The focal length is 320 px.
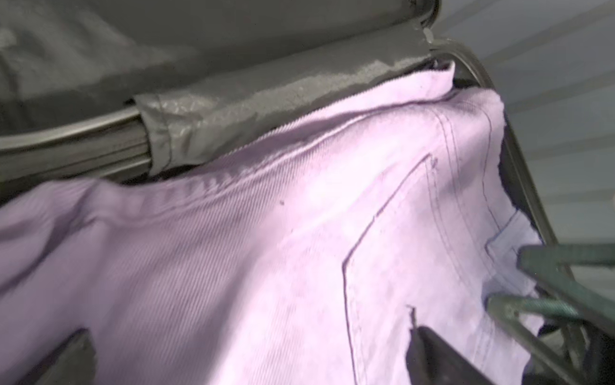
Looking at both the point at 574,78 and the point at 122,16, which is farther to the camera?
the point at 574,78

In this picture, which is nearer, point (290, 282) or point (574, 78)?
point (290, 282)

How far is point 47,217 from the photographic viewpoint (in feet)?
0.273

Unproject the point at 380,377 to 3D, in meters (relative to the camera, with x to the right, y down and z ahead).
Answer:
(0.037, 0.091, 0.189)

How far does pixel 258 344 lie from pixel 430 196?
15.4 cm

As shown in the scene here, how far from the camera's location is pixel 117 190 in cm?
9.8

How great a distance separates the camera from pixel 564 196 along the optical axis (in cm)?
42.7

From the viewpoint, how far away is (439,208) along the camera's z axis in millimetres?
245

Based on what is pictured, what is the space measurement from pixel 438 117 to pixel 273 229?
0.148 meters

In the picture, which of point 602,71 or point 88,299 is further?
point 602,71

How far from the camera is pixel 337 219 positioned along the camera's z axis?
0.575 ft

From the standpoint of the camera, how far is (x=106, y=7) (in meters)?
0.114

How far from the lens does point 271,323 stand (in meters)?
0.141

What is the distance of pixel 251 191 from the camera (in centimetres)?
13.2

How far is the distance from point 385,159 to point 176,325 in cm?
14.1

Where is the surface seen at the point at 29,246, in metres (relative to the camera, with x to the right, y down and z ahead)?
(-0.080, 0.015, 0.080)

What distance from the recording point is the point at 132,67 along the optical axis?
0.116 m

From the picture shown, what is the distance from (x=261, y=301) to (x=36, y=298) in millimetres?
80

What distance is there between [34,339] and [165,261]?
42mm

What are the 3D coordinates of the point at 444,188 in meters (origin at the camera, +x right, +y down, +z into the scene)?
(0.094, -0.004, 0.247)

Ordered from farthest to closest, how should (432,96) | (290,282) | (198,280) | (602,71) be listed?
(602,71), (432,96), (290,282), (198,280)

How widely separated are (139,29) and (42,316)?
0.349ft

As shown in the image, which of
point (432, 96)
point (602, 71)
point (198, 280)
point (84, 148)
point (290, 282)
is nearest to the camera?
point (84, 148)
